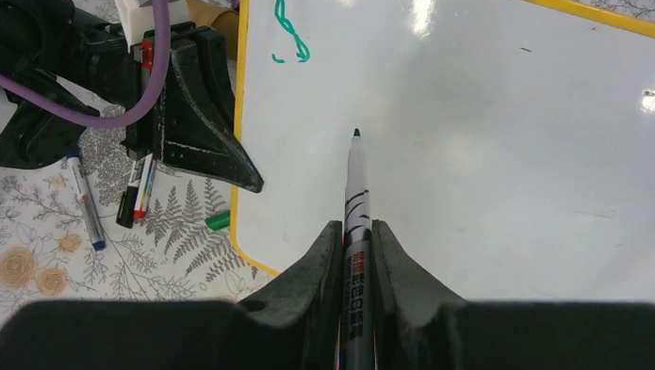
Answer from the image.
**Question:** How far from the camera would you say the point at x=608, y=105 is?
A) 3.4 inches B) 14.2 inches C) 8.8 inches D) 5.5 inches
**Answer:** C)

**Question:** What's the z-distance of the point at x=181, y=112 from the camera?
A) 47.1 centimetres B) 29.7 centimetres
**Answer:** B)

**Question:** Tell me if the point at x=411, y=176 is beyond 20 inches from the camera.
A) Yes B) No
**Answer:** B)

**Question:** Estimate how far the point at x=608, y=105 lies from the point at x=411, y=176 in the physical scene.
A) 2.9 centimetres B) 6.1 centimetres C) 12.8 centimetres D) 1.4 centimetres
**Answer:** C)

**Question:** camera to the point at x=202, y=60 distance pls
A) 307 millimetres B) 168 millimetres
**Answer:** A)

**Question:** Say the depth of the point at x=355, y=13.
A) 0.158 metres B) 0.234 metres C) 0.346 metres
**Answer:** B)

